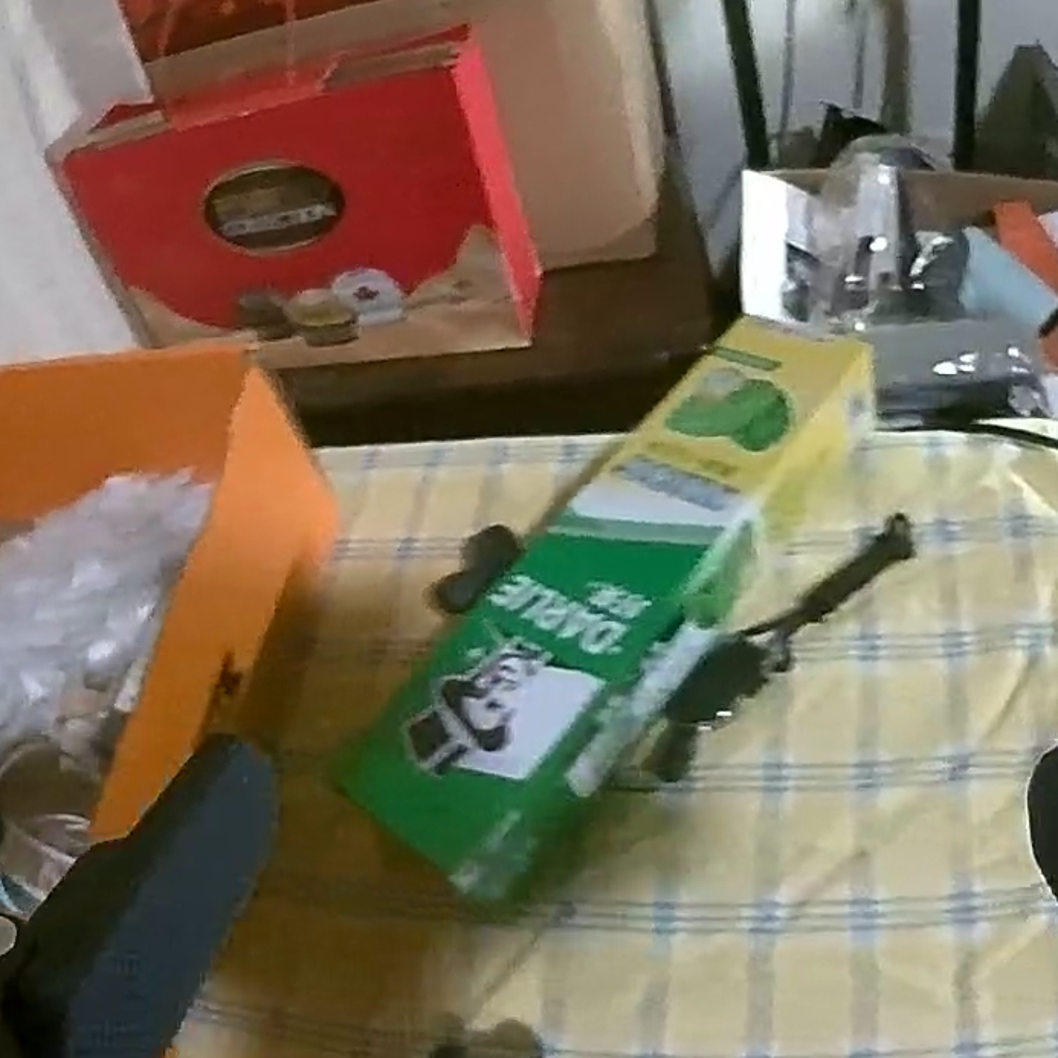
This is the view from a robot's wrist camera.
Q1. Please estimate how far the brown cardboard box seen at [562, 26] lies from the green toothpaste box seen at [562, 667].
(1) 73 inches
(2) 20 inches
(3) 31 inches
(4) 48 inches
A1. 2

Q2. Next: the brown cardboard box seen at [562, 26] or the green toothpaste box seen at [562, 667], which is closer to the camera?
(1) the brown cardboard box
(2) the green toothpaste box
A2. 2

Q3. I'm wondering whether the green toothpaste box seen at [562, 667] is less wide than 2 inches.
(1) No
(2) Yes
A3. 1

